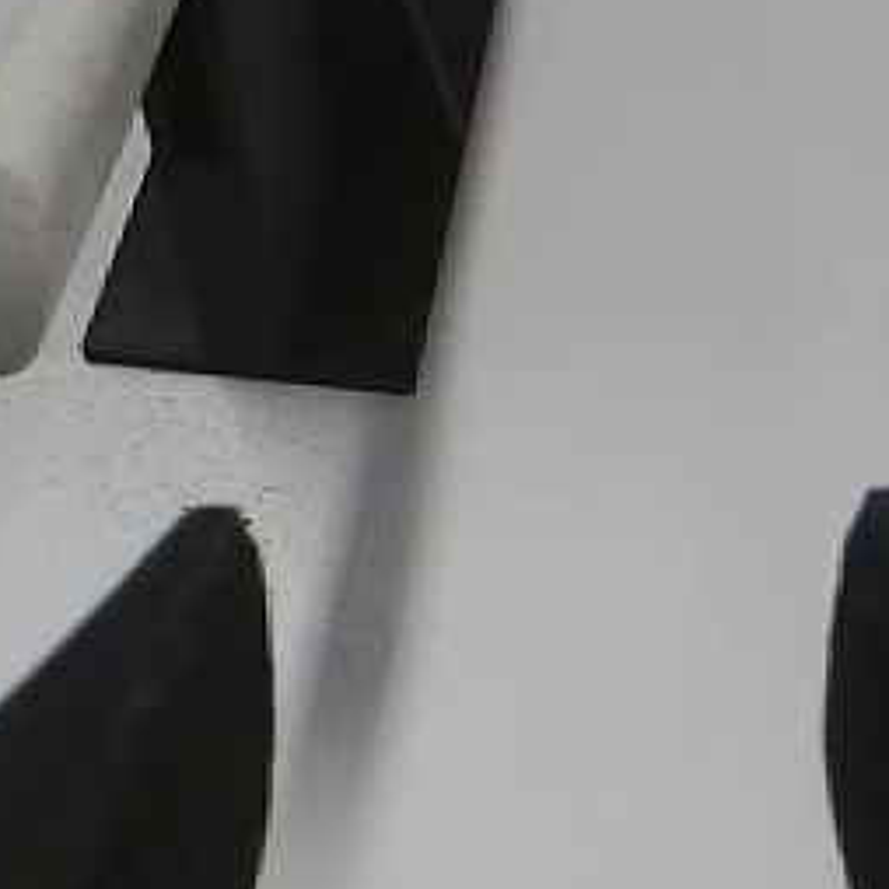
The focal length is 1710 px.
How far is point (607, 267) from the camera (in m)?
0.43
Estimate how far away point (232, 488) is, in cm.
38.5
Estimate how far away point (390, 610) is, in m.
0.37
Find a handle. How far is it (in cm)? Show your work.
Location: (54, 113)
Endpoints: (15, 26), (144, 79)
Size in pixels = √((144 - 15)² + (79 - 26)²) = 139 px
Real size ≈ 2.1 cm
Distance from the camera = focal length × real size / size in pixels = 1710 × 2.1 / 139 = 25.8 cm
